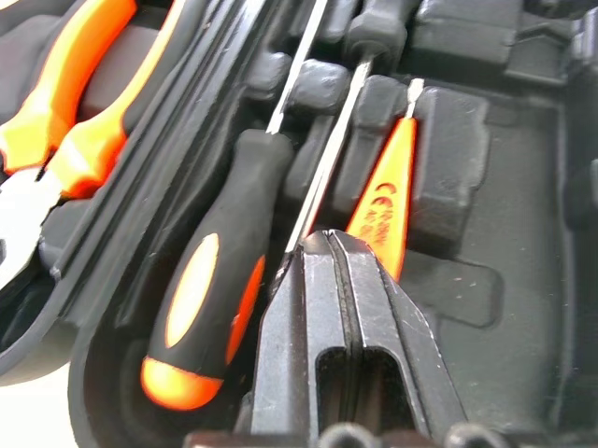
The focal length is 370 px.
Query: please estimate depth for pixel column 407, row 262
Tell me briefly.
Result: From the lens, pixel column 407, row 262 is about 4.6 in away.
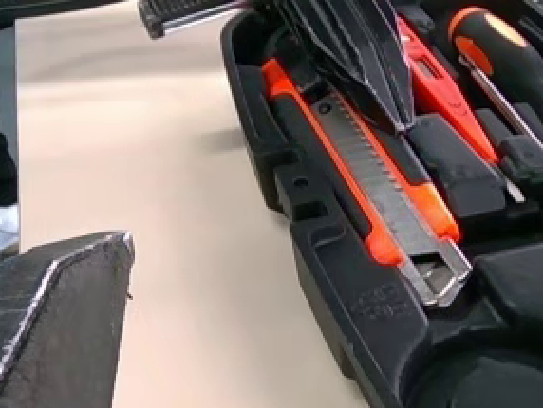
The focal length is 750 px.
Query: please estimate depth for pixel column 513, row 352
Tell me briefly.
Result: From the lens, pixel column 513, row 352 is about 7.8 in away.
